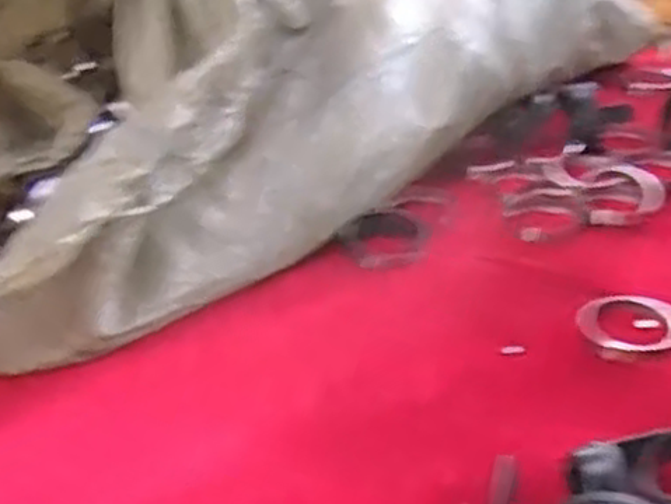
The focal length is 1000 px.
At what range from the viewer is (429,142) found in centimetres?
99.8

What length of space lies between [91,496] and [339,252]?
341mm

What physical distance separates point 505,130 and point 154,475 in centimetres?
58.7

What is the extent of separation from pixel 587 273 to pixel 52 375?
440 millimetres

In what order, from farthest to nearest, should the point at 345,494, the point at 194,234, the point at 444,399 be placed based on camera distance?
the point at 194,234 > the point at 444,399 > the point at 345,494

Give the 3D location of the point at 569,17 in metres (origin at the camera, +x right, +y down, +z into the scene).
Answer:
(0.293, -0.293, 1.244)

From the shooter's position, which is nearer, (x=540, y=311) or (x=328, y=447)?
(x=328, y=447)

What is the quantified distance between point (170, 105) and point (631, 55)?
28.84 inches

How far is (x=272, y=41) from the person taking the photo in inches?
41.25

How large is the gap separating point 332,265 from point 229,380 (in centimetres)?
19.0

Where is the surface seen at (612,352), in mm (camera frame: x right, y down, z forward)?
(211, 76, 753)

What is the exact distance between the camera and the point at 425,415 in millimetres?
694

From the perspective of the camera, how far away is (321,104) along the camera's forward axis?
963 mm

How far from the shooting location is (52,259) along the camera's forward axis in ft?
2.16

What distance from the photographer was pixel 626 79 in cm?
129.4

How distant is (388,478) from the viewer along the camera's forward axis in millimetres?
639

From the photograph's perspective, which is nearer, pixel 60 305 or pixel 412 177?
pixel 60 305

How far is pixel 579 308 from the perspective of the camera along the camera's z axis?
2.582ft

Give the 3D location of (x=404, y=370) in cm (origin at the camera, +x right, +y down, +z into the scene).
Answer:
(5.1, 8.8, 74.2)

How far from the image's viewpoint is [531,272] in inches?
33.32

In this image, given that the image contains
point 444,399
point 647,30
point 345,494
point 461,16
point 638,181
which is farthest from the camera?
point 647,30

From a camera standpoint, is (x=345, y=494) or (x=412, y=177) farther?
(x=412, y=177)

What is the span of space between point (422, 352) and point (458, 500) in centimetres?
16.3
